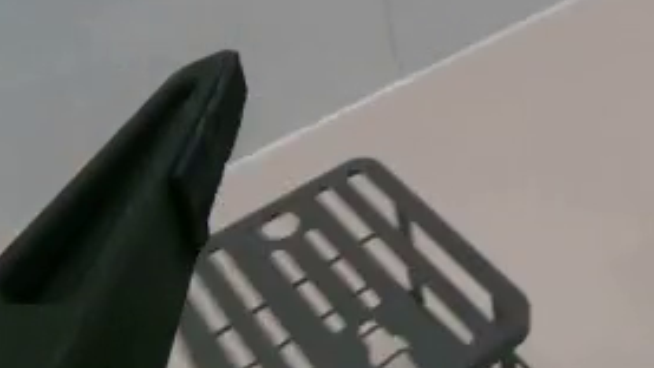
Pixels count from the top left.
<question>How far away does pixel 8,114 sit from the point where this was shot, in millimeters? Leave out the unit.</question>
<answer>716</answer>
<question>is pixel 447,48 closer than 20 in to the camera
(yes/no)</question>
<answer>No</answer>
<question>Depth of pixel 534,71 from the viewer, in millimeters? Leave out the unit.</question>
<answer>853</answer>
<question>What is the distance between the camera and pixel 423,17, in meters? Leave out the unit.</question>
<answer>0.896</answer>
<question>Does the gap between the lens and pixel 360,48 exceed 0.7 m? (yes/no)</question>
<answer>Yes</answer>
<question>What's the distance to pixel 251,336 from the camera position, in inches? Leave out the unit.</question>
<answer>12.8</answer>
